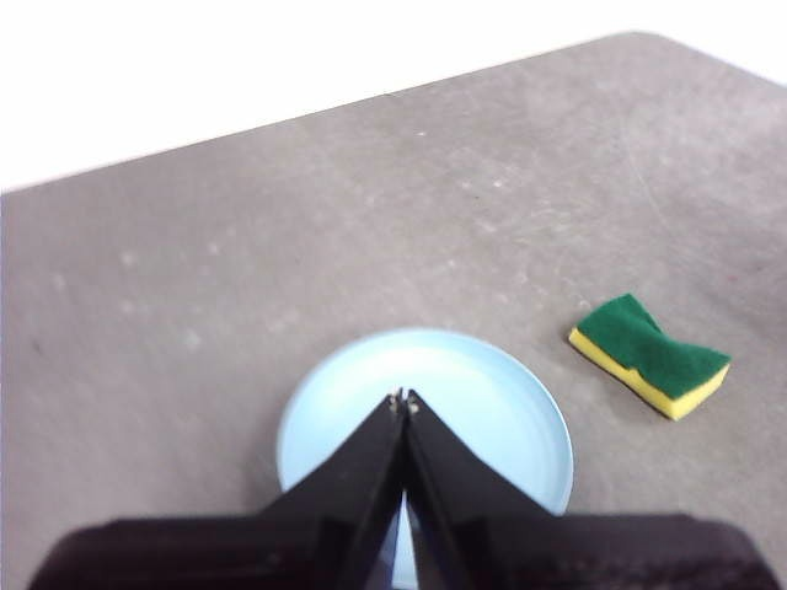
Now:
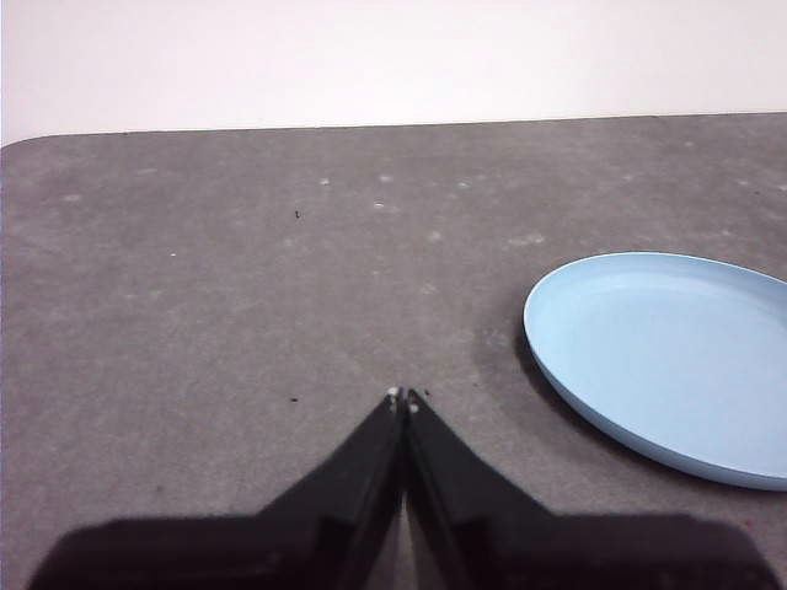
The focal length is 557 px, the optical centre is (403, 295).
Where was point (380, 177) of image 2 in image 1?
[122, 259]
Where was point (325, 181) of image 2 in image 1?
[59, 281]
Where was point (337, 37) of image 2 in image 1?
[23, 86]
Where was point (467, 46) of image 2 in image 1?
[182, 64]
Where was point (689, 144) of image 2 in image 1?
[421, 134]
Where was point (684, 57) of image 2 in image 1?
[404, 34]
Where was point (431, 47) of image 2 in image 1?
[140, 73]
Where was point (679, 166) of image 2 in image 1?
[413, 173]
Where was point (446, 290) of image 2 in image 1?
[214, 421]
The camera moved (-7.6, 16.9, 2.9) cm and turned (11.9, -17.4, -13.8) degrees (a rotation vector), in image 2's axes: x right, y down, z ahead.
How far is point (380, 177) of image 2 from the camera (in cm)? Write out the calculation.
In image 1: (122, 259)
Lens distortion: small
Without the rotation = (122, 259) rotated by (-11.9, 17.4, 13.8) degrees = (312, 332)
Disparity in y = 332 − 177 = 155 px
Pixels from centre = 332 − 295 = 37 px
Depth = (focal length × move down − pixels from centre × move ahead) ÷ disparity = (557 × 16.9 − 37 × 2.9) ÷ 155 = (9413.3 − 107.3) ÷ 155 = 9306 ÷ 155 = 60.0 cm
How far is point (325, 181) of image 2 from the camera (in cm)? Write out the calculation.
In image 1: (59, 281)
Lens distortion: small
Without the rotation = (59, 281) rotated by (-11.9, 17.4, 13.8) degrees = (258, 338)
Disparity in y = 338 − 181 = 157 px
Pixels from centre = 338 − 295 = 43 px
Depth = (focal length × move down − pixels from centre × move ahead) ÷ disparity = (557 × 16.9 − 43 × 2.9) ÷ 157 = (9413.3 − 124.7) ÷ 157 = 9288.6 ÷ 157 = 59.2 cm
